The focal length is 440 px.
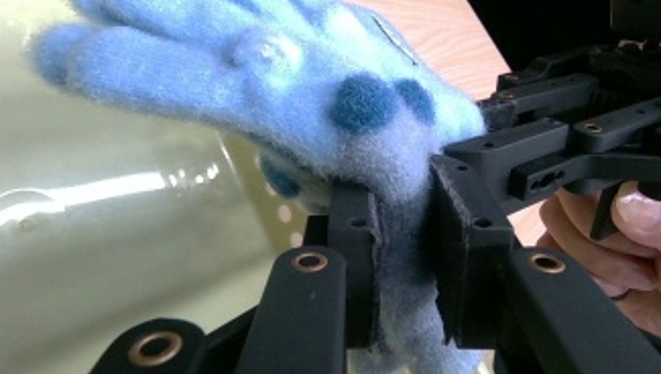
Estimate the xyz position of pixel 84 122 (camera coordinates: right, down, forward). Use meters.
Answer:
(-0.110, -0.029, 0.205)

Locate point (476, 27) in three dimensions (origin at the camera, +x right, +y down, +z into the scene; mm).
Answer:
(211, -230, 610)

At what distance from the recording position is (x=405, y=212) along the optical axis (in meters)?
0.089

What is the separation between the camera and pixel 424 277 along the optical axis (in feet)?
0.296

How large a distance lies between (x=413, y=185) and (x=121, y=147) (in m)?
0.167

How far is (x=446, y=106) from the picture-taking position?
0.112 metres

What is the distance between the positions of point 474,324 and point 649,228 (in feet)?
0.358

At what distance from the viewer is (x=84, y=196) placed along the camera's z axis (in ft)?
0.631

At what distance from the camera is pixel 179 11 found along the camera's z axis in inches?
3.47

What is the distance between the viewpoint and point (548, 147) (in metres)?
0.123

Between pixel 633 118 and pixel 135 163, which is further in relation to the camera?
pixel 135 163

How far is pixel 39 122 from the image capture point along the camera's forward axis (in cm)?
19.3

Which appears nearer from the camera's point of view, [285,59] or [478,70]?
[285,59]

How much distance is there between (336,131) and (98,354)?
0.471ft

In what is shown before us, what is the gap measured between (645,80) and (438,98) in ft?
0.307

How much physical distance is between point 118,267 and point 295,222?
7.8cm

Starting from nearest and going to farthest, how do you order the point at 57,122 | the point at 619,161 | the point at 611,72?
the point at 619,161, the point at 611,72, the point at 57,122

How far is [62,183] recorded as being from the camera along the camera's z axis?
0.189 meters

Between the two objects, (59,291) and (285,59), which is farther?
(59,291)

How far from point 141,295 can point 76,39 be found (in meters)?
0.131

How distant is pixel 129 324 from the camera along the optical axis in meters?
0.183

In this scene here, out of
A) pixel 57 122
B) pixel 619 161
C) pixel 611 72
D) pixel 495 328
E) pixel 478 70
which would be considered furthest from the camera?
pixel 478 70

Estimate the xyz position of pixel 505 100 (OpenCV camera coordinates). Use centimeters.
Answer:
(6.2, -3.0, 15.0)
